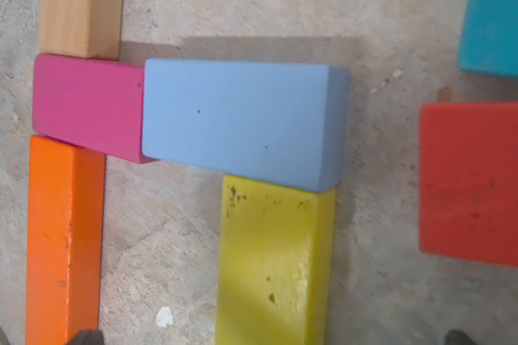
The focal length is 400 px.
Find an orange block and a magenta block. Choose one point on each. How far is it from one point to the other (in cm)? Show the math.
Orange block: at (64, 240), depth ≈ 15.0 cm
Magenta block: at (86, 104), depth ≈ 14.0 cm
Difference in the image plane ≈ 4.9 cm
Depth difference = 15.0 - 14.0 = 1.0 cm
Straight-line distance = √(difference in the image plane² + depth difference²) = √(4.9² + 1.0²) = 5.0 cm
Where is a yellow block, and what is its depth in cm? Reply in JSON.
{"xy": [270, 309], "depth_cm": 10.6}
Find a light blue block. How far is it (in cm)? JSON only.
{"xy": [241, 122], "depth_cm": 10.6}
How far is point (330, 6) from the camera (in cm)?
10.8
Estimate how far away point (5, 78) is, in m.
0.195
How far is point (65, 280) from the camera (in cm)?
15.1
